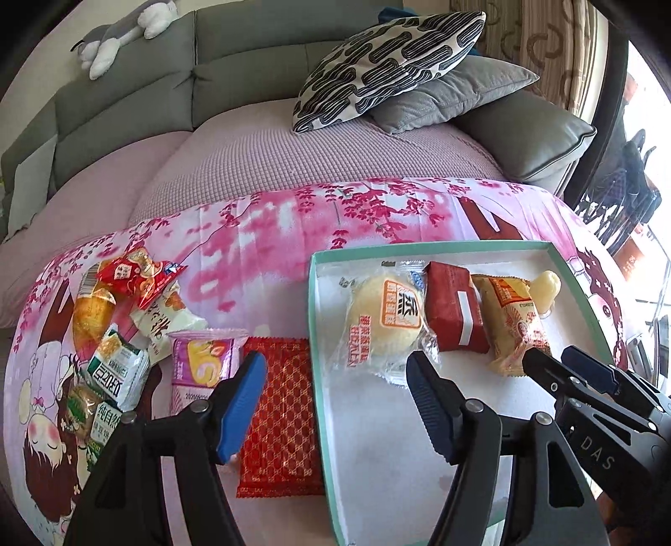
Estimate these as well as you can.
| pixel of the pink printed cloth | (260, 235) |
